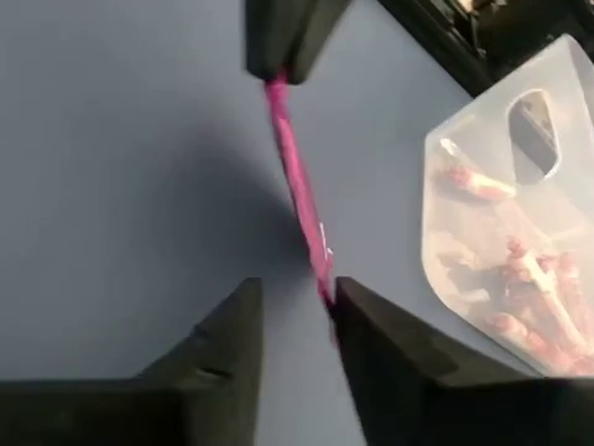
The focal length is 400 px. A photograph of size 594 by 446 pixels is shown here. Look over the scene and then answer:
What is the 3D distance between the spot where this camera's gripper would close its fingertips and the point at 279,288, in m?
0.030

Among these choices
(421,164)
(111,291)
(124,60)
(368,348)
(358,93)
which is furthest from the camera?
(421,164)

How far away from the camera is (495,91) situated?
224 mm

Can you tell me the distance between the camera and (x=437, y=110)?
10.84 inches

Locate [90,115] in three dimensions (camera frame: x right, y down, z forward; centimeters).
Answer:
(-6.0, -3.1, 11.1)

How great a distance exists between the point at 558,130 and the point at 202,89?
0.150m

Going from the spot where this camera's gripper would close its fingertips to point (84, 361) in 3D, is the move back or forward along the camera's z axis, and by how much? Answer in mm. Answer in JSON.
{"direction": "back", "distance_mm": 18}

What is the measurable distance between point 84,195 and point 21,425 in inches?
3.20

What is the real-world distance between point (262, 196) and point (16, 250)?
81 millimetres

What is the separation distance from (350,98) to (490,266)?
110 mm

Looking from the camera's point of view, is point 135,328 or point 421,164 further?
point 421,164

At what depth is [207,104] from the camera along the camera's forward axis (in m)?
0.142

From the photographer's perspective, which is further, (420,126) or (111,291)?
(420,126)

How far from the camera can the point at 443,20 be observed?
11.77 inches

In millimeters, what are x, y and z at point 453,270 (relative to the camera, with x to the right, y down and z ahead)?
(77, 24, 206)

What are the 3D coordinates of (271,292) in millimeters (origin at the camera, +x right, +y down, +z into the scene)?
(-9, 24, 136)

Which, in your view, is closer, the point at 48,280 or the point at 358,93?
the point at 48,280

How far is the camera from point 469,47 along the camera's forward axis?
0.313 m

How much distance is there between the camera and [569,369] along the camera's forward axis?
23.6 cm

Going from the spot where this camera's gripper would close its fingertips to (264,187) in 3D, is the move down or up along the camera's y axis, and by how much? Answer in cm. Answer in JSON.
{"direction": "up", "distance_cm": 3.2}

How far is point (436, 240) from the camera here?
0.208 meters

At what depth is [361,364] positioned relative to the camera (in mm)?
83

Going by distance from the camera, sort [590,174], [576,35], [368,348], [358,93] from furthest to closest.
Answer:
1. [576,35]
2. [358,93]
3. [590,174]
4. [368,348]

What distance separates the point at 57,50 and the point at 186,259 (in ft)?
0.235

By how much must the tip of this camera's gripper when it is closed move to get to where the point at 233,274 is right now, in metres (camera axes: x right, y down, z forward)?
(-0.021, -0.003, 0.018)

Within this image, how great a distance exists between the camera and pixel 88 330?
9.4 cm

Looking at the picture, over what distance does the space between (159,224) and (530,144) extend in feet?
0.545
